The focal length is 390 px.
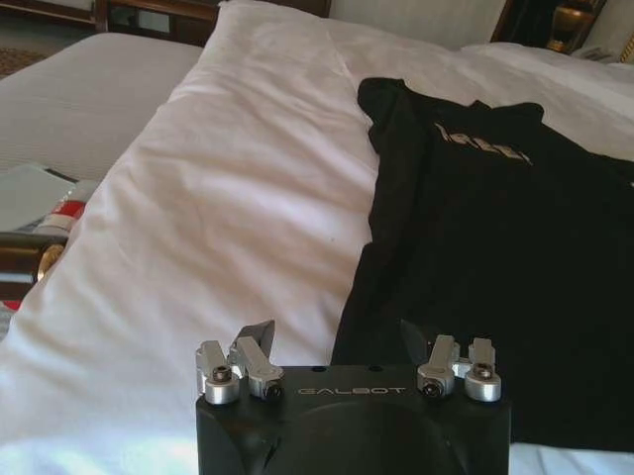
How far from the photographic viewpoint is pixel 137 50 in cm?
131.3

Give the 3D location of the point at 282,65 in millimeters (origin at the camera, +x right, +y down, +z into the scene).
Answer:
(-69, -352, 771)

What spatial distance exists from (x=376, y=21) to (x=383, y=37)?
235.0cm

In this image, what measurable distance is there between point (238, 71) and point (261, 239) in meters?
0.48

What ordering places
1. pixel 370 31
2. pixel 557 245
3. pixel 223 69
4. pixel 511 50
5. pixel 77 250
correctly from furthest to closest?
pixel 511 50, pixel 370 31, pixel 223 69, pixel 557 245, pixel 77 250

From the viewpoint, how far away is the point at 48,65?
41.98 inches

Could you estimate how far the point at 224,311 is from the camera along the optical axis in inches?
10.15

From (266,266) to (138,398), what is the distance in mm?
126

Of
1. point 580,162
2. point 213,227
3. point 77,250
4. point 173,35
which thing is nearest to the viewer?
point 77,250

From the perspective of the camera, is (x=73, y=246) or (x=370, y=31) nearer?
(x=73, y=246)

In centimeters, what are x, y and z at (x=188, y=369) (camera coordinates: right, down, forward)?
(-7.5, 7.4, 22.7)

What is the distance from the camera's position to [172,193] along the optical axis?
352 millimetres

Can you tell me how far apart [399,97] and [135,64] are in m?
0.97

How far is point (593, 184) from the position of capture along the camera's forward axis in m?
0.53

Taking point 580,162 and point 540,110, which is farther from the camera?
point 540,110

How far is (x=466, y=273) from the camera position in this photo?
1.052 ft

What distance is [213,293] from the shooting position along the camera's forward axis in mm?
267

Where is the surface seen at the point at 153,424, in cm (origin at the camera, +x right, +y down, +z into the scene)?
(-8.7, 9.6, 20.6)

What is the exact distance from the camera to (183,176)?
37.7 cm

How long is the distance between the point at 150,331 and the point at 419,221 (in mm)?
247

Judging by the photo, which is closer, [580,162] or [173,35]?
[580,162]

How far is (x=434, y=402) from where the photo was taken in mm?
123

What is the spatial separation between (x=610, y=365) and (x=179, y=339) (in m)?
0.31
